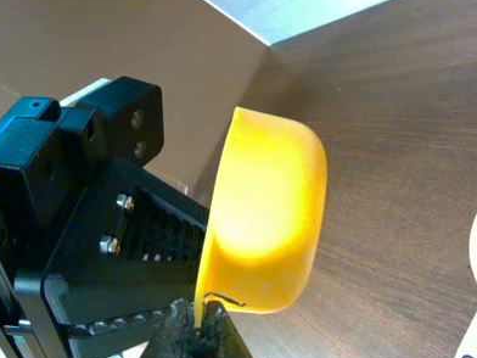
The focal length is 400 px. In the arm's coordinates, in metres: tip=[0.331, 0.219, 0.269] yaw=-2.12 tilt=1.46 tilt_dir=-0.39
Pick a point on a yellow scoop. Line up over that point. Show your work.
Yellow scoop: at (270, 182)
Going straight down, the gripper lands: right of the picture
Error right in the picture ≈ 0.030 m (as if seen from straight overhead; perspective puts the point's pixel left of the landing spot)
Error up in the picture ≈ 0.024 m
Picture right, in the arm's axes = (cos(yaw), sin(yaw)) = (cos(-2.12), sin(-2.12)) = (-0.522, -0.853)
Picture up, in the arm's axes = (-sin(yaw), cos(yaw)) = (0.853, -0.522)
Move = error right × picture right + error up × picture up = 0.030 × (-0.522, -0.853) + 0.024 × (0.853, -0.522) = (0.005, -0.038) m
Target = tip + move = (0.331, 0.219) + (0.005, -0.038) = (0.336, 0.181) m
Distance to move = √(0.005² + (-0.038)²) = 0.038 m
Lined up already (within 0.02 m)? 0.038 ≥ 0.02, so no
